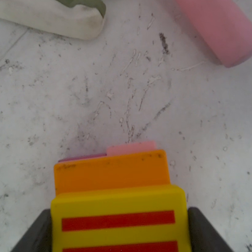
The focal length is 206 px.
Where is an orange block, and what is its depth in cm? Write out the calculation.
Pixel: (111, 173)
Edge pixels: (54, 177), (168, 166)
Span in the image = √((168 - 54)² + (177 - 166)²) = 115 px
Real span ≈ 5.7 cm
Depth = focal length · real span / span in the image = 206 · 5.7 / 115 = 10.2 cm
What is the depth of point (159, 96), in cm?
13.8
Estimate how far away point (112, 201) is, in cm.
8.7
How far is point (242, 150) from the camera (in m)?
0.131
